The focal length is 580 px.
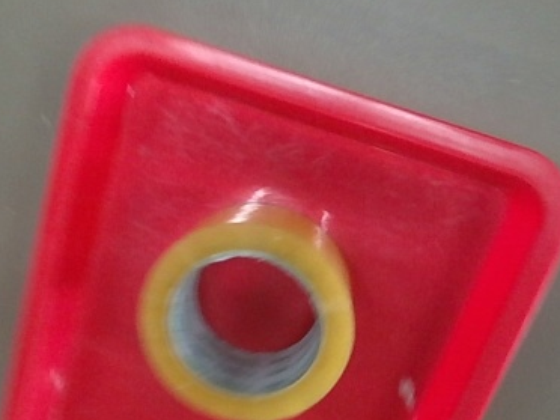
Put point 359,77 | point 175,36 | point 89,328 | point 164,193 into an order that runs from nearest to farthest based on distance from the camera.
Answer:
point 175,36 → point 359,77 → point 164,193 → point 89,328

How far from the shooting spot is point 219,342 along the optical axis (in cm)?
35.0

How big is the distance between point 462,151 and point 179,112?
153 millimetres

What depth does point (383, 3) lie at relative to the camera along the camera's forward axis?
30.7cm

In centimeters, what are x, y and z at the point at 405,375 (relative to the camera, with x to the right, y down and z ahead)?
(7.5, 9.9, 34.8)

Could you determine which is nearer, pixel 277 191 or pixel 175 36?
pixel 175 36

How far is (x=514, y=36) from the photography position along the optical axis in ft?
1.000

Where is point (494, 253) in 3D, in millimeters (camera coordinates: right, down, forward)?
(116, 24, 322)

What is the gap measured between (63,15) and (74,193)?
10.1cm

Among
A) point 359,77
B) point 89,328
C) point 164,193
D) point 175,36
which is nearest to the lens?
point 175,36

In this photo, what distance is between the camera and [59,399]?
0.375m

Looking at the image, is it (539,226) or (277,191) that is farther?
(277,191)

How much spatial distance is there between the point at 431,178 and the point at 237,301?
0.133 metres

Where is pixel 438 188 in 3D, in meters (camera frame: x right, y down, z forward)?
(0.086, -0.011, 0.322)

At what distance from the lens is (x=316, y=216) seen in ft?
1.094

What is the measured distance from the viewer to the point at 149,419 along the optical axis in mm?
373

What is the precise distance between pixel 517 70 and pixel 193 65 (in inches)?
6.51

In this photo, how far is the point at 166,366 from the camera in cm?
30.9

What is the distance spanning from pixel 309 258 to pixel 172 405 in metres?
0.157

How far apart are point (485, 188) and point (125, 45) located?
202mm

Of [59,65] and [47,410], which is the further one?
[47,410]

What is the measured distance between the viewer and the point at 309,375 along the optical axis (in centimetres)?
30.3

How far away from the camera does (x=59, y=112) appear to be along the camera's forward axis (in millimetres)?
337
